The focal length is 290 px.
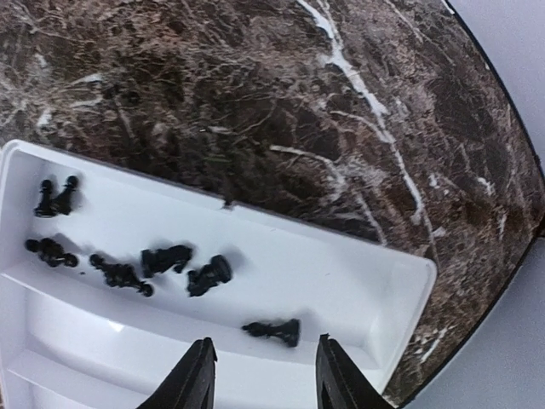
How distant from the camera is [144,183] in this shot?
5.20 inches

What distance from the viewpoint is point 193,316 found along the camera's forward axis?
7.02 inches

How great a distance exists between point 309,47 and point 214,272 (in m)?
0.16

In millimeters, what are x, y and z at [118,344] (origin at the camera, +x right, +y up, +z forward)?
(-102, -98, 172)

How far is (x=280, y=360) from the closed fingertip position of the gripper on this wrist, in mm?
83

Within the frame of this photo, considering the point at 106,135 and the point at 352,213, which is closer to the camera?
the point at 106,135

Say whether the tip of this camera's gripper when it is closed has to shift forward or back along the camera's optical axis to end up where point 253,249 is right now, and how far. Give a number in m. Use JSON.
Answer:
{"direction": "forward", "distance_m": 0.087}

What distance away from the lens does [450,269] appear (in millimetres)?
212

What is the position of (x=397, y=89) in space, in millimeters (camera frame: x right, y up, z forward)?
(99, 86, 190)

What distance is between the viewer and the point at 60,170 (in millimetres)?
155

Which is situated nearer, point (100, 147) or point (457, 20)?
point (100, 147)

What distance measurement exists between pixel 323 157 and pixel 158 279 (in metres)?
0.13

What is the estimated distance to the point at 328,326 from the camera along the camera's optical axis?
0.19m

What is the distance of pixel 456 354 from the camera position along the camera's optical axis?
255mm

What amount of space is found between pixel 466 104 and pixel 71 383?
0.39 meters

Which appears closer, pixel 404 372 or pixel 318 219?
pixel 318 219

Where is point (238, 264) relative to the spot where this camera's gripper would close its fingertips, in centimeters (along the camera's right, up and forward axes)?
(-1.7, 1.5, 8.6)

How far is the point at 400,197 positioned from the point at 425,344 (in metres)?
0.14

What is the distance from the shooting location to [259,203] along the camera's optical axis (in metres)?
0.18

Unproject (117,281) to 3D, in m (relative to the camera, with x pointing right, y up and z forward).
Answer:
(-0.091, -0.047, 0.160)

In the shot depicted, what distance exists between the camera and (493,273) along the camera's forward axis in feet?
0.73

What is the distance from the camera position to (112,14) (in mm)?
156

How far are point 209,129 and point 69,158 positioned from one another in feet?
0.28

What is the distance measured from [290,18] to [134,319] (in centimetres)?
22.1

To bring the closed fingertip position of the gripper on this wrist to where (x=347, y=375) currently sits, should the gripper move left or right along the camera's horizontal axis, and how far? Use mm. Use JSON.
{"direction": "right", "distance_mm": 23}
